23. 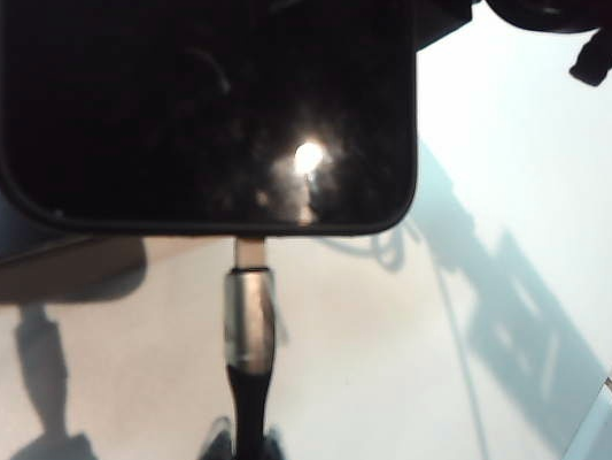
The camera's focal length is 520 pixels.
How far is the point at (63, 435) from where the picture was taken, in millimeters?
about 142 mm

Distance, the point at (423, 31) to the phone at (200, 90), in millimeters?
about 81 mm

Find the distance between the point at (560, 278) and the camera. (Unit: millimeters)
about 383 mm

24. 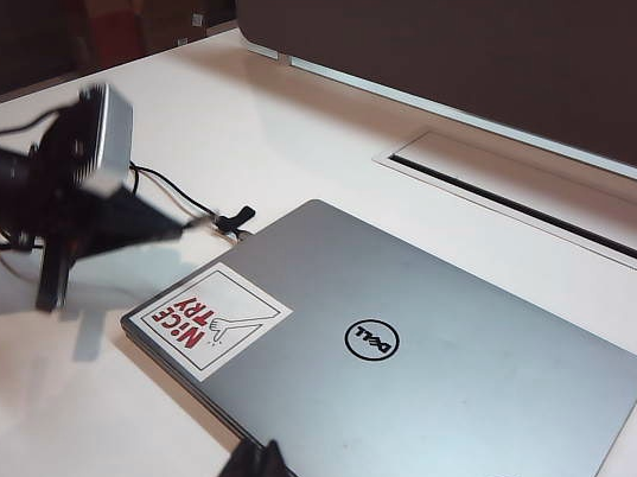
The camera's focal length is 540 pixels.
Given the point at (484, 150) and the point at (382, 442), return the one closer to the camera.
the point at (382, 442)

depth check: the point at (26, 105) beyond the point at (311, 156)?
yes

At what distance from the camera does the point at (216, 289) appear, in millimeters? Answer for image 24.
about 441 mm

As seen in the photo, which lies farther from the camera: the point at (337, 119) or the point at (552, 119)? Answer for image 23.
the point at (552, 119)

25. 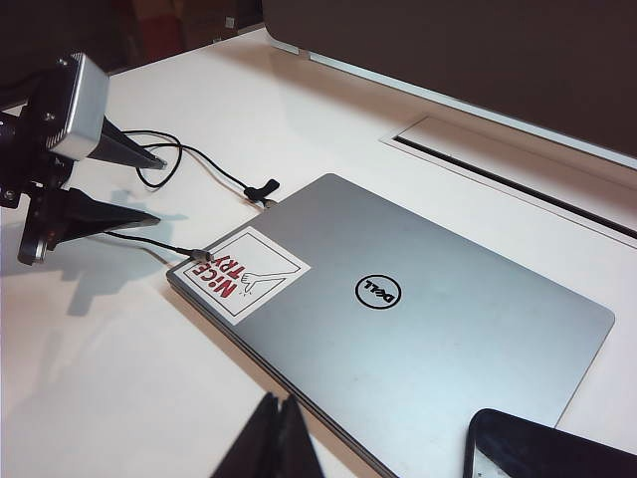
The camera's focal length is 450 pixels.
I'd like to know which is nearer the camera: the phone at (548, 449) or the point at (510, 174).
the phone at (548, 449)

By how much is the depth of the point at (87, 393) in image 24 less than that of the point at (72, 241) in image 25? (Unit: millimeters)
96 mm

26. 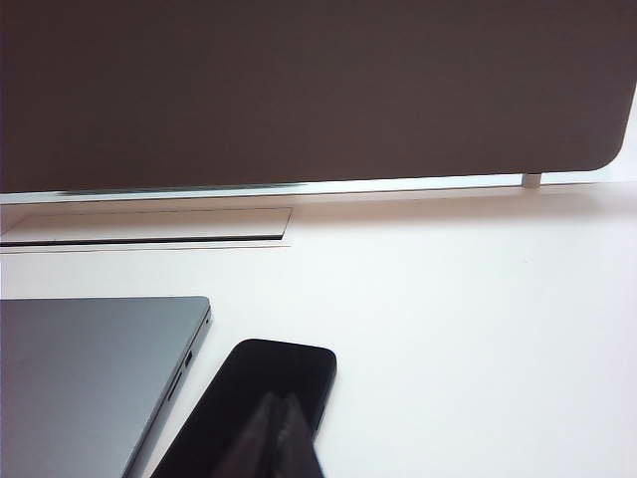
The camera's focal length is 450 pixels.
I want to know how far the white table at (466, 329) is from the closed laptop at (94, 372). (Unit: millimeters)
about 277 mm

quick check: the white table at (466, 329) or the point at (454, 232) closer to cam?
the white table at (466, 329)

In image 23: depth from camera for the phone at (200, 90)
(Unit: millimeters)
about 95 mm

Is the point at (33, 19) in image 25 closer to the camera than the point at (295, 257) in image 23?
no

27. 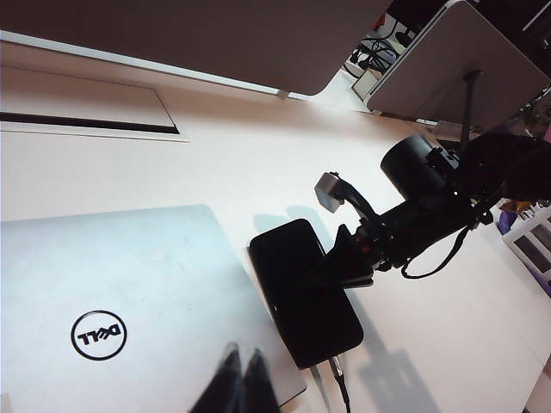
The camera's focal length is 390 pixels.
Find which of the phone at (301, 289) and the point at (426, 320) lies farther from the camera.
the point at (426, 320)

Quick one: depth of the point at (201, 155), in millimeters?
about 552 mm

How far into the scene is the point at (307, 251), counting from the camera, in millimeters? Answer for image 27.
about 470 mm

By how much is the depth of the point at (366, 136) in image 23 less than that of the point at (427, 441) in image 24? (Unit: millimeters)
229 mm

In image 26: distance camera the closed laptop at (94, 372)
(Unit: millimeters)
about 318 mm

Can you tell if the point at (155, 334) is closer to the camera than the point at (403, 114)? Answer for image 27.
yes

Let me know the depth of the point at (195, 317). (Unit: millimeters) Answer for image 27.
about 357 mm

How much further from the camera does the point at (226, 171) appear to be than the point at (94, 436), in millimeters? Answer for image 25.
about 261 mm

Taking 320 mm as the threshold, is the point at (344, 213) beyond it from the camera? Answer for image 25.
yes

